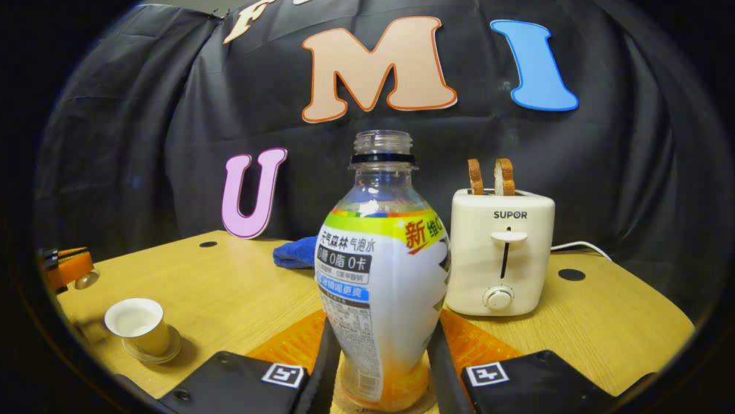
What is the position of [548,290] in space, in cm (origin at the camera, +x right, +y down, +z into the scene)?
(27.5, 14.8, 26.1)

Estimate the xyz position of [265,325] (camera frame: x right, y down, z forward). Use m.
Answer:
(-0.134, 0.171, 0.247)

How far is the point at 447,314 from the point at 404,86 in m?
0.519

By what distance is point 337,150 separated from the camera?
0.558 meters

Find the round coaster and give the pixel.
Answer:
(408, 413)

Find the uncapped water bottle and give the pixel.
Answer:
(382, 281)

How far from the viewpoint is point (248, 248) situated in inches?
22.74

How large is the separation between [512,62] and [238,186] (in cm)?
86.4

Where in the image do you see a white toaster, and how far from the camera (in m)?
[500,252], 0.221 m

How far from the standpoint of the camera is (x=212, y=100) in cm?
73.6

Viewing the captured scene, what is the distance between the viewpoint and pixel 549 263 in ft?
1.150

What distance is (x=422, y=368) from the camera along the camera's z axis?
0.103 m

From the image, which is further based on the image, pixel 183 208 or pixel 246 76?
pixel 183 208

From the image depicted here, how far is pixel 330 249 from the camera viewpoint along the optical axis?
0.085 metres

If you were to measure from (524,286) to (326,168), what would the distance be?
0.508 m

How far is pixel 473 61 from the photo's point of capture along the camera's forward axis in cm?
39.6

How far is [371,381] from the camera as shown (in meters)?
0.096

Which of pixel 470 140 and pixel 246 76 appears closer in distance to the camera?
pixel 470 140

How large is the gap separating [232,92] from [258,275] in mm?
761

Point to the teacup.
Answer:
[138,324]
